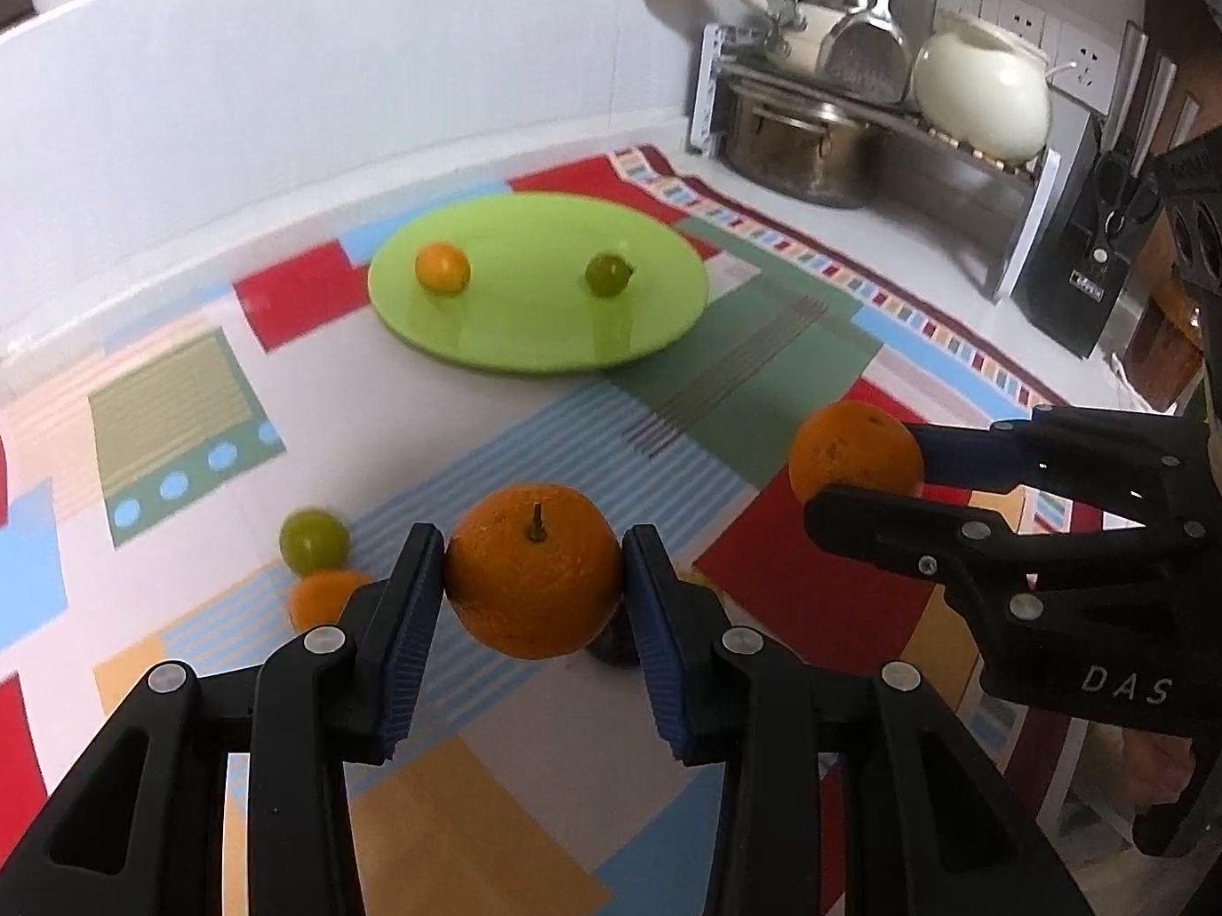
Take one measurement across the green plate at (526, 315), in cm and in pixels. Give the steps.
Actual size ≈ 20.8 cm
Edges: (369, 283), (706, 283)
Apparent size = 706 - 369 = 337 px
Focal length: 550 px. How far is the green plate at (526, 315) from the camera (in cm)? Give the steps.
Distance = focal length * actual size / apparent size = 550 * 20.8 / 337 = 33.9 cm
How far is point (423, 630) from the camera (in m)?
0.092
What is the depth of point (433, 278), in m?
0.319
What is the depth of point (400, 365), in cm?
29.0
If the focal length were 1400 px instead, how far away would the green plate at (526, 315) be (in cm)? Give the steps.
Distance = focal length * actual size / apparent size = 1400 * 20.8 / 337 = 86.4 cm
